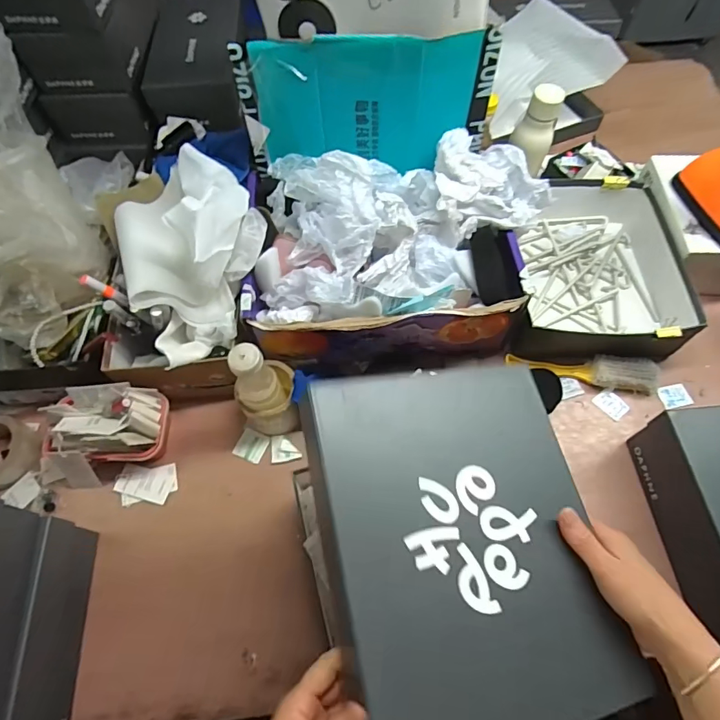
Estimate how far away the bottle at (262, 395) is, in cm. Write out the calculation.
Endpoints: (249, 343), (268, 436)
True size ≈ 13.3 cm
Apparent size = √((268 − 249)² + (436 − 343)²) = 95 px
Focal length ≈ 460 px
Depth = focal length × true size ÷ apparent size = 460 × 13.3 ÷ 95 = 64.4 cm
